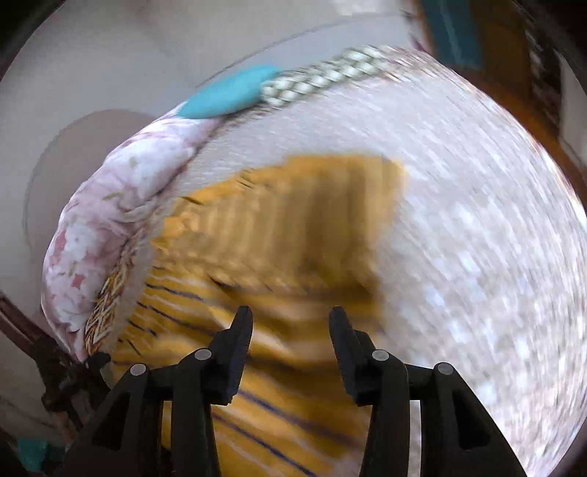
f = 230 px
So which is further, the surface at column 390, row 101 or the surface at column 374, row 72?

the surface at column 374, row 72

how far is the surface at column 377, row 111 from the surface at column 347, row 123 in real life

7.4 cm

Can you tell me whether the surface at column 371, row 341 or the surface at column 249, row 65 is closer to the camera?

the surface at column 371, row 341

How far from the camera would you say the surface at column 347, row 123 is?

37.7 cm

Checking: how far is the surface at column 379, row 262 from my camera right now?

20.0 cm

